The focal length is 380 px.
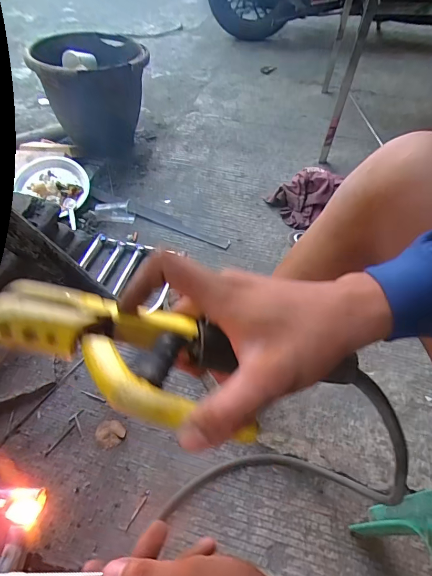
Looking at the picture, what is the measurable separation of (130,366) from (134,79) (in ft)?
3.84

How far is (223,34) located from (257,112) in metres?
1.00

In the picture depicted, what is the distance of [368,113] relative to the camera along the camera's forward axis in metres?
1.57

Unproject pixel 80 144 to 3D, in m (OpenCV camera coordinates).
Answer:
(-0.466, -0.495, 1.296)

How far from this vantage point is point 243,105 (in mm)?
1580

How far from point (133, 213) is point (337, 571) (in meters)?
0.91

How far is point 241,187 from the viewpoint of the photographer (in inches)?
46.94

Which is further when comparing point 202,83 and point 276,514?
point 202,83

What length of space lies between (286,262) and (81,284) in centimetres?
32.8

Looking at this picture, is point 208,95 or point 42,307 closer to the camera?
point 42,307

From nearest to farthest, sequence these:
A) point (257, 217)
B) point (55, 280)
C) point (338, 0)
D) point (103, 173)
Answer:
point (55, 280)
point (257, 217)
point (103, 173)
point (338, 0)

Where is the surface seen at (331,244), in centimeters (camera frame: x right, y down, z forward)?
(13.3, -5.0, 43.2)

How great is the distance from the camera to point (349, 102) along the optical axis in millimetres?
1573

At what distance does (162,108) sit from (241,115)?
329mm

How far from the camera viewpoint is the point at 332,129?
1397mm

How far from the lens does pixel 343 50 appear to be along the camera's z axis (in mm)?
2090

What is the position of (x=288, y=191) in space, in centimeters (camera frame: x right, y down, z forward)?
(21.1, -28.1, 109.6)

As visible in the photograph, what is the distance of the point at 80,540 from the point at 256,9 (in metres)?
2.51

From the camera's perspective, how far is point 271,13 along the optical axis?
2.05m

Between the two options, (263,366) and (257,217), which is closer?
(263,366)

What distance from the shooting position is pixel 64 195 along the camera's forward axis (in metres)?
1.08

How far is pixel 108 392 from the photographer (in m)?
0.21

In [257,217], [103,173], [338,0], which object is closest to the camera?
[257,217]
